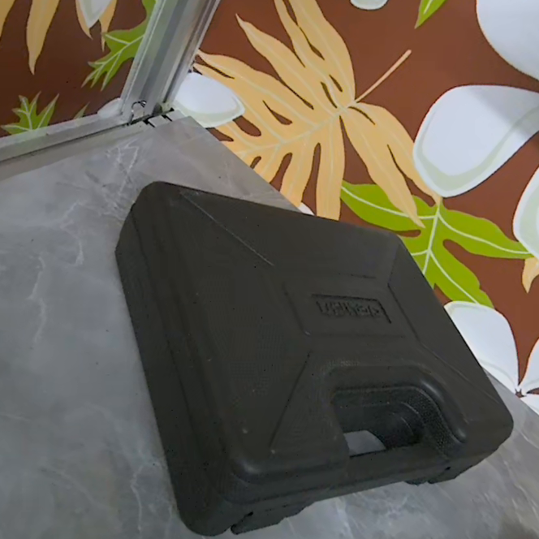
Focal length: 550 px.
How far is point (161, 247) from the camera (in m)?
0.298
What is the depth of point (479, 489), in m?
0.412
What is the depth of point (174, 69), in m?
0.534
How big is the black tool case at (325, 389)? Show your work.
Actual span ≈ 18.0 cm
Edge pixels: (281, 208), (351, 492)
Span in pixels = √((351 - 281)² + (492 - 208)²) = 292 px
